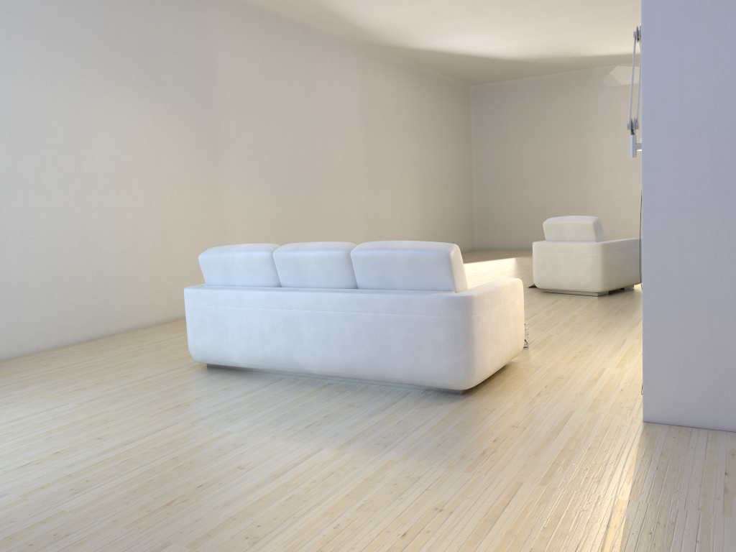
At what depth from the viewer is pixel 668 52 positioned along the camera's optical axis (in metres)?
2.75

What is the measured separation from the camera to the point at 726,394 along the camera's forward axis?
2.79 m

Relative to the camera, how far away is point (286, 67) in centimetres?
819

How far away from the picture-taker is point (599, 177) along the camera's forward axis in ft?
41.9

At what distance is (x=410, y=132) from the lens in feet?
37.2

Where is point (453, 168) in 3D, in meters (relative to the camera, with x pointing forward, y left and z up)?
(13.10, -1.77, 2.21)

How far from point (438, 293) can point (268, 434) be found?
3.81 feet

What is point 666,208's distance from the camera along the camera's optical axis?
9.25ft

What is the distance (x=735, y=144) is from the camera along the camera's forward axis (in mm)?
2663

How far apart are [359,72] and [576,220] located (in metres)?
4.54

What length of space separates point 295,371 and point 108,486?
157 cm

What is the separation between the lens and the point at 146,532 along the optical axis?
216 cm

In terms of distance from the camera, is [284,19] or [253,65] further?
[284,19]

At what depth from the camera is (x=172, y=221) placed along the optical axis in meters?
6.56

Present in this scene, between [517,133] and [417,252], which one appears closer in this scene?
[417,252]

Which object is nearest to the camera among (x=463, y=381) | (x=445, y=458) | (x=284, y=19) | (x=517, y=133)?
(x=445, y=458)

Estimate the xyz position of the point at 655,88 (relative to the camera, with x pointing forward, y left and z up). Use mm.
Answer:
(2788, -1256, 819)

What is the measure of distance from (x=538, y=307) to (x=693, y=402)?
11.3 feet

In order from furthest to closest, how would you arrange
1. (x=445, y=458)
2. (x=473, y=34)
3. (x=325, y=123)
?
1. (x=473, y=34)
2. (x=325, y=123)
3. (x=445, y=458)

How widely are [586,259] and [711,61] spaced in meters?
4.18

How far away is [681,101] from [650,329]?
101cm

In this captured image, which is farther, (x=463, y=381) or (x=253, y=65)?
(x=253, y=65)

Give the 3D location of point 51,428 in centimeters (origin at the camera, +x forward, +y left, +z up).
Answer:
(332, 165, -79)
